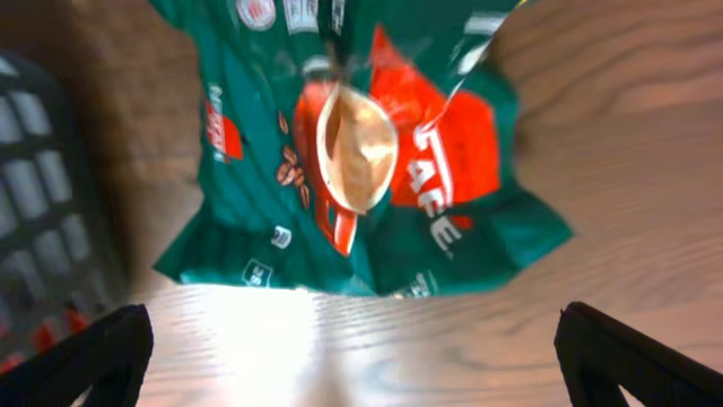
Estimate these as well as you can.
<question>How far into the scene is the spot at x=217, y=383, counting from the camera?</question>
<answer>About 12.1 in</answer>
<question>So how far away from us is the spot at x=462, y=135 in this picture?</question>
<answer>About 7.9 in</answer>
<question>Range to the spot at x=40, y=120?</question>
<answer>About 7.2 in</answer>
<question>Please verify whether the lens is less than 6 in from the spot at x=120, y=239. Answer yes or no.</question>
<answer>No</answer>
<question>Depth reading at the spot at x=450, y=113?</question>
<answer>About 7.6 in</answer>
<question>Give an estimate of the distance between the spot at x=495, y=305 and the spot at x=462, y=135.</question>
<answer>About 6.8 in</answer>
